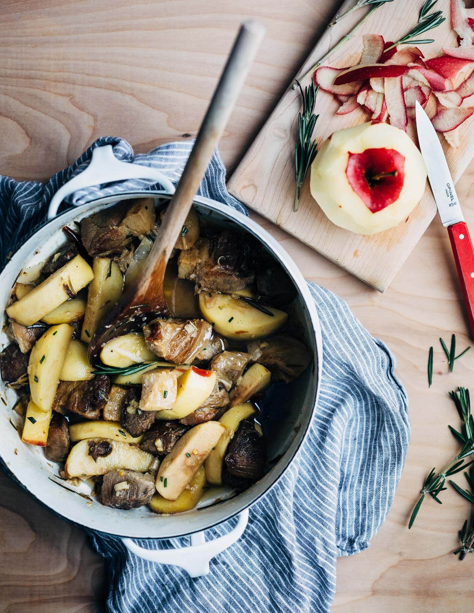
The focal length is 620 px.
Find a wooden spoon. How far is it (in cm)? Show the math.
Position in the image: (182, 200)
Edge pixels: (96, 361), (258, 23)
Apparent span = √((258 - 96)² + (361 - 23)²) = 375 px
Physical span ≈ 23.4 cm
Depth = focal length · physical span / apparent span = 620 · 23.4 / 375 = 38.7 cm
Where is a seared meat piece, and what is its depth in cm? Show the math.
Position in the image: (218, 263)
Edge pixels: (178, 266), (249, 261)
Apparent span = √((249 - 178)² + (266 - 261)²) = 71 px
Physical span ≈ 5.5 cm
Depth = focal length · physical span / apparent span = 620 · 5.5 / 71 = 48.0 cm
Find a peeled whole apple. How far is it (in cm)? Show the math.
Position in the image: (368, 178)
Edge pixels: (314, 197), (420, 157)
Apparent span = √((420 - 314)² + (197 - 157)²) = 113 px
Physical span ≈ 8.9 cm
Depth = focal length · physical span / apparent span = 620 · 8.9 / 113 = 48.8 cm
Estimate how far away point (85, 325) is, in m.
0.488
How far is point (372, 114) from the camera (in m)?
0.520
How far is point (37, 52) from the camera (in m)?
0.520
